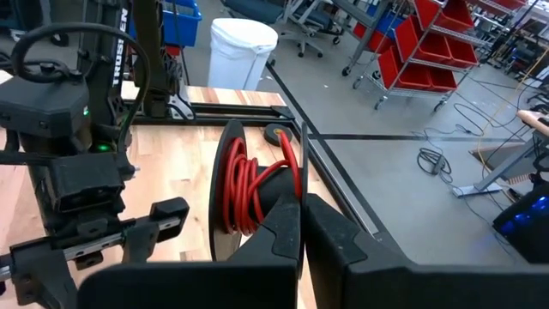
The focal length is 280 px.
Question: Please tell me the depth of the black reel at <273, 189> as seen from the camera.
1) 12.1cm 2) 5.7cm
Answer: 1)

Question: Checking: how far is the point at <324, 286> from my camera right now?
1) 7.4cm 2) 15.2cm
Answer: 1)

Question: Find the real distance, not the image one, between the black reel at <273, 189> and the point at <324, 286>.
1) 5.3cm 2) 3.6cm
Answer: 1)

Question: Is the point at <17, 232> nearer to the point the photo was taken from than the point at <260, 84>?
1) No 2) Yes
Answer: 2)

